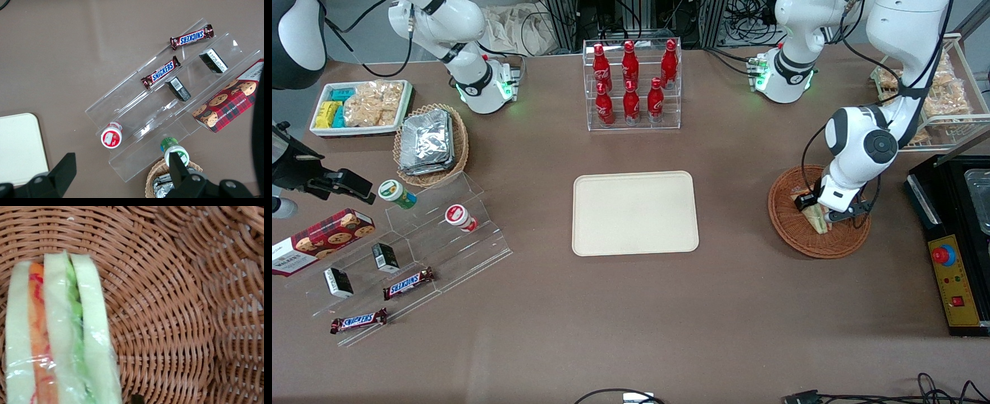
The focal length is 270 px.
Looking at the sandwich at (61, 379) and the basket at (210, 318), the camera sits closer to the sandwich.
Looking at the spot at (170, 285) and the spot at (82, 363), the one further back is the spot at (170, 285).
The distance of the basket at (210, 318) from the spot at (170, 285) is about 1.4 inches.
